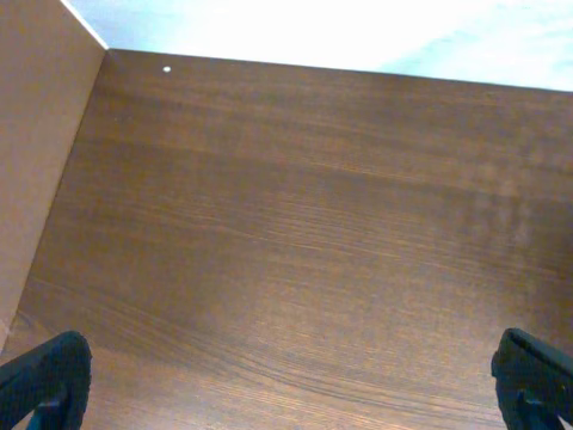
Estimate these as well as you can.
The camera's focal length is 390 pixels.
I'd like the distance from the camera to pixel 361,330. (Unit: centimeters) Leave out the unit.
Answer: 45
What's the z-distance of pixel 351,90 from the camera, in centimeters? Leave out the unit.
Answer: 53
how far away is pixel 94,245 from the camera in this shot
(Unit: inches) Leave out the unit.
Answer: 21
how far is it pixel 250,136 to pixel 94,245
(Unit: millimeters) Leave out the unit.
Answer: 257
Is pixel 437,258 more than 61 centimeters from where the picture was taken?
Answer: no
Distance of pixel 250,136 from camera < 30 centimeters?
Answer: no
